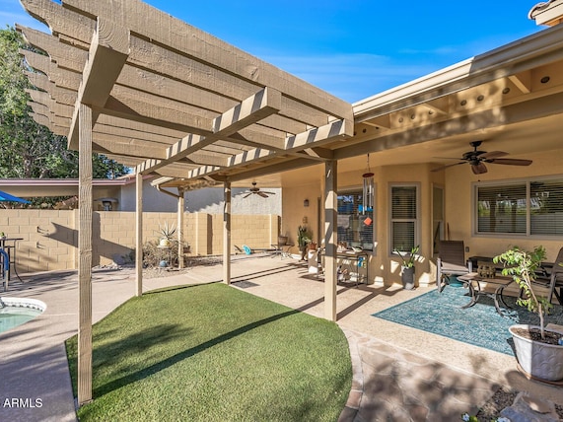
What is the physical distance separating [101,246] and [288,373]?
29.5ft

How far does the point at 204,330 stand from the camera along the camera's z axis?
14.0ft

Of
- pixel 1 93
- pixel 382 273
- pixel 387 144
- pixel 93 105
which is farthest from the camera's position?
pixel 1 93

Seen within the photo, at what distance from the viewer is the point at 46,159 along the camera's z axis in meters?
15.3

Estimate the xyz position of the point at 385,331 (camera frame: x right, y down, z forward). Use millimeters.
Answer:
(1485, 1726, 4217)

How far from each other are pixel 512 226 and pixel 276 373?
22.1 ft

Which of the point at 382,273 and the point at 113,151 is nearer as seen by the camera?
the point at 113,151

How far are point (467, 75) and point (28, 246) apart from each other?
425 inches

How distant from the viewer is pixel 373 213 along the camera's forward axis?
7.42 meters

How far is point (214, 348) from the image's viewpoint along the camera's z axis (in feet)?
12.1

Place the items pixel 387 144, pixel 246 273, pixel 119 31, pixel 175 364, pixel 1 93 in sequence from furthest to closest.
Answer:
pixel 1 93
pixel 246 273
pixel 387 144
pixel 175 364
pixel 119 31

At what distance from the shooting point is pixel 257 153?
15.3 feet

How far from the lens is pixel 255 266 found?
392 inches

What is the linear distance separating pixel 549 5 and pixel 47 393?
261 inches

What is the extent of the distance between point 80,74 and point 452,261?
7.15 m

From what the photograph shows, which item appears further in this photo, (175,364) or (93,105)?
(175,364)

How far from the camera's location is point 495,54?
2.42m

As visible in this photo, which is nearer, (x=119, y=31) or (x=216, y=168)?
(x=119, y=31)

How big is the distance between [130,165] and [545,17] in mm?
6890

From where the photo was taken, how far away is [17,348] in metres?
3.65

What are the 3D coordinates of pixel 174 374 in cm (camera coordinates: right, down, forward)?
(-111, 169, 311)

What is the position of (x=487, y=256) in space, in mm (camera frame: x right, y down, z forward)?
(4926, 1094, 6987)

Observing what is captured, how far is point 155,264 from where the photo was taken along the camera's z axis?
31.4ft
